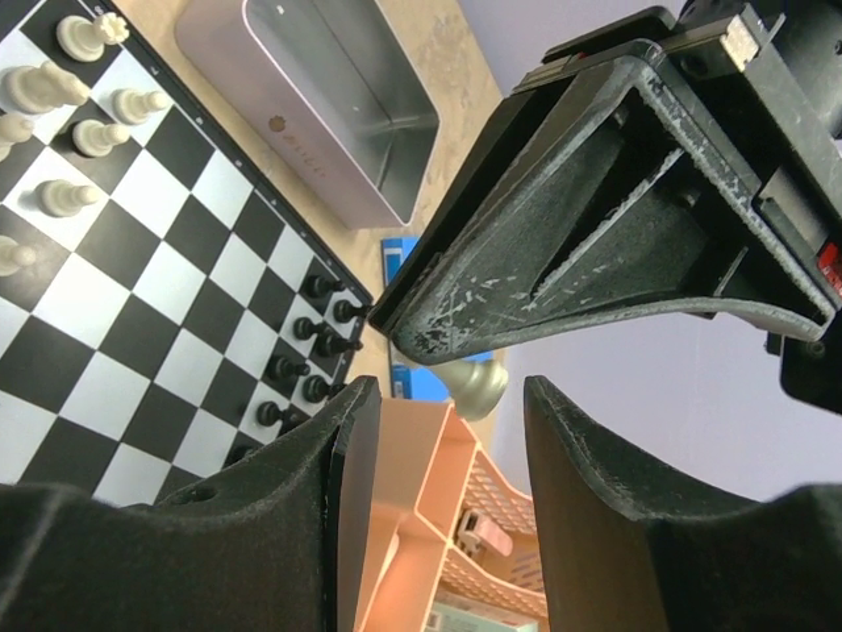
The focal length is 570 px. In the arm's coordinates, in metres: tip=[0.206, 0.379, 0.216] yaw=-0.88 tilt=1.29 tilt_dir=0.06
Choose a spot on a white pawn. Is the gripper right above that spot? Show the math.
White pawn: pixel (1, 257)
Going straight down, the gripper lands at: (41, 361)
Gap right in the image: about -0.019 m
Gap up in the image: about 0.040 m
Image right, in the arm's axes = (cos(yaw), sin(yaw)) = (cos(-0.88), sin(-0.88)) = (0.637, -0.771)
Image up, in the arm's axes = (-sin(yaw), cos(yaw)) = (0.771, 0.637)
Move = gap right * image right + gap up * image up = -0.019 * (0.637, -0.771) + 0.040 * (0.771, 0.637) = (0.019, 0.040) m
Target = tip + move = (0.206, 0.379) + (0.019, 0.040) = (0.225, 0.419) m
Distance to move = sqrt(0.019^2 + 0.040^2) = 0.044 m
Lined up (within 0.02 m)? 0.044 >= 0.02, so no
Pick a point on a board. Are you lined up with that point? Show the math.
Board: pixel (79, 378)
Going straight down, the gripper lands at: (41, 361)
Gap right in the image: about 0.016 m
Gap up in the image: about -0.009 m
Image right, in the arm's axes = (cos(yaw), sin(yaw)) = (cos(-0.88), sin(-0.88)) = (0.637, -0.771)
Image up, in the arm's axes = (-sin(yaw), cos(yaw)) = (0.771, 0.637)
Move = gap right * image right + gap up * image up = 0.016 * (0.637, -0.771) + (-0.009) * (0.771, 0.637) = (0.003, -0.018) m
Target = tip + move = (0.206, 0.379) + (0.003, -0.018) = (0.209, 0.361) m
Distance to move = sqrt(0.003^2 + (-0.018)^2) = 0.018 m
Lined up (within 0.02 m)? 0.018 < 0.02, so yes
